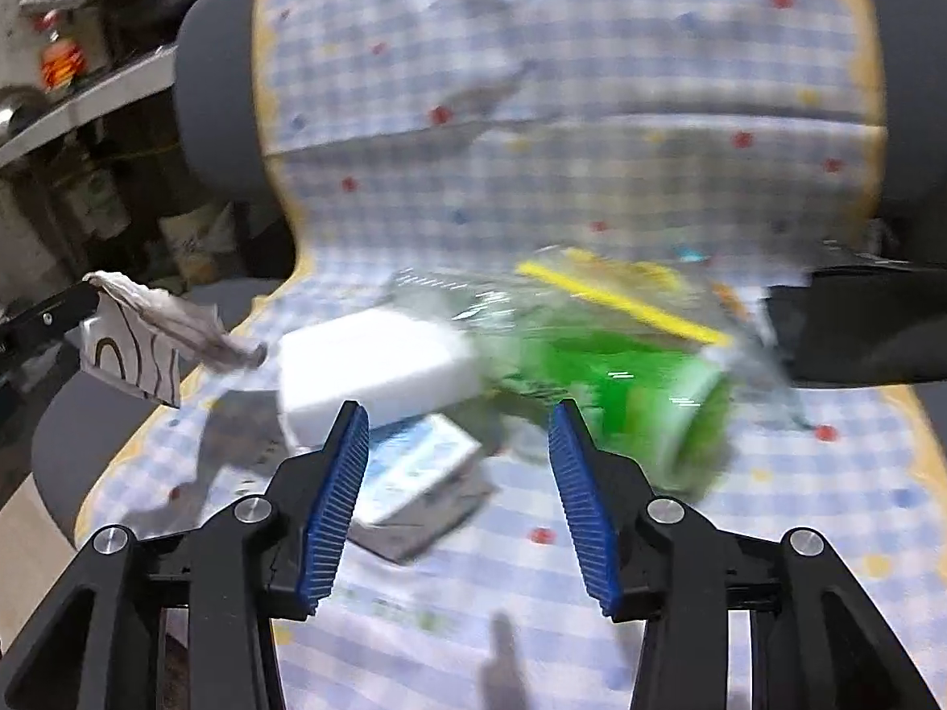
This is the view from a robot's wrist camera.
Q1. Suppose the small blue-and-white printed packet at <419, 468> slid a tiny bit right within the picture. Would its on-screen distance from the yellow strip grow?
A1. No

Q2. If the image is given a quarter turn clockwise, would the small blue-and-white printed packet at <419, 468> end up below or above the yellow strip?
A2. Above

